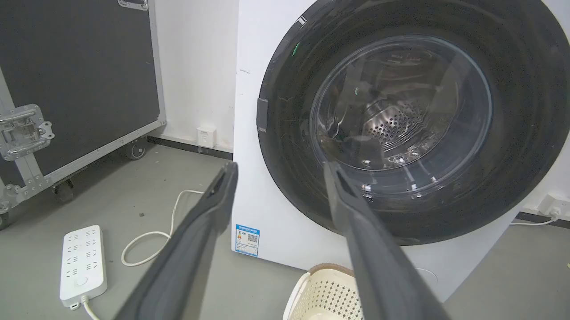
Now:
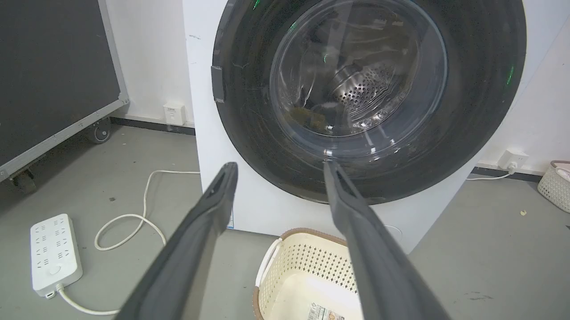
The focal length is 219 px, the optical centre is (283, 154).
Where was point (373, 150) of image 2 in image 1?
[414, 187]
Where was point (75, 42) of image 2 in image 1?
[127, 68]
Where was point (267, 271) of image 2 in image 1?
[294, 307]
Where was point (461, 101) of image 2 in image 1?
[507, 143]
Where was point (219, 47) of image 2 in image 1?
[267, 81]
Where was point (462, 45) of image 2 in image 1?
[507, 88]
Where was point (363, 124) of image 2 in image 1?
[400, 159]
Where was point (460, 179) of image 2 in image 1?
[505, 223]
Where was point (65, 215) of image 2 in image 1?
[97, 226]
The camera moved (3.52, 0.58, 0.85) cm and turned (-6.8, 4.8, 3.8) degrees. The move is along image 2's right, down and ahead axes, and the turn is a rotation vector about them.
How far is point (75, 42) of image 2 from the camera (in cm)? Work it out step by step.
Same point in image 1: (127, 68)
Lens distortion: too large to triangulate
Depth by eye ≈ 75.1 cm
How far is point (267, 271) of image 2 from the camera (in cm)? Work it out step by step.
Same point in image 1: (294, 307)
Lens distortion: small
With the camera's turn undone = (294, 307) rotated by (6.8, -4.8, -3.8) degrees = (284, 270)
Parallax in x = 284 − 267 = 17 px
Pixels from centre = 284 − 283 = 1 px
Depth = (focal length × move right − pixels from centre × move ahead) ÷ parallax = (219 × 3.52 − 1 × 0.85) ÷ 17 = (770.88 − 0.85) ÷ 17 = 770.03 ÷ 17 = 45.3 cm
